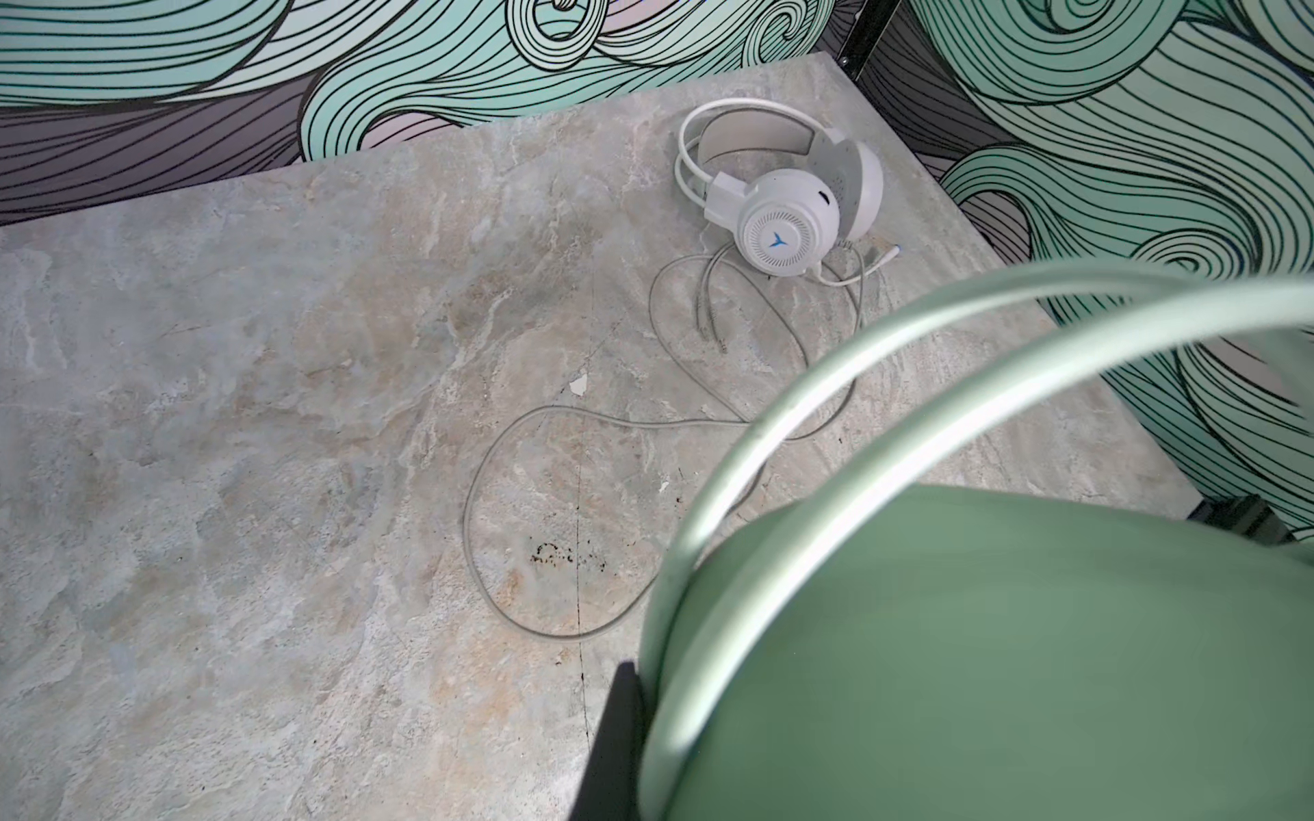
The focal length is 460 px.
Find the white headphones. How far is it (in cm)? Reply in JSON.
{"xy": [787, 215], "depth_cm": 42.6}
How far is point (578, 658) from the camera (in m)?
0.336
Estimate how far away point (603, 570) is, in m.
0.361
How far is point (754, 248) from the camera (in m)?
0.467
